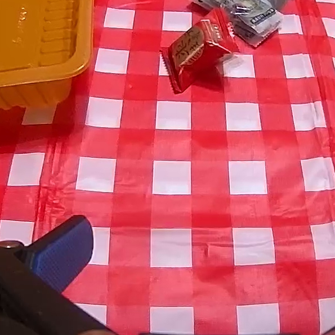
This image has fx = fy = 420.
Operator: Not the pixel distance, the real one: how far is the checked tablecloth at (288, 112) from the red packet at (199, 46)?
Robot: Approx. 3.7 inches.
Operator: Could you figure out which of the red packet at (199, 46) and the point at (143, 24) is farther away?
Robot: The point at (143, 24).
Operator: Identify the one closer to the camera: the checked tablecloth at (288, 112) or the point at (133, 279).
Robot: The point at (133, 279).
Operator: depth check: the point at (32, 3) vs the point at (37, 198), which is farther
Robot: The point at (32, 3).
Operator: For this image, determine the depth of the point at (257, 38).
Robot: Approx. 14.7 inches.
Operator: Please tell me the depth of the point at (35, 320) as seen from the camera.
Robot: Approx. 2.8 inches.
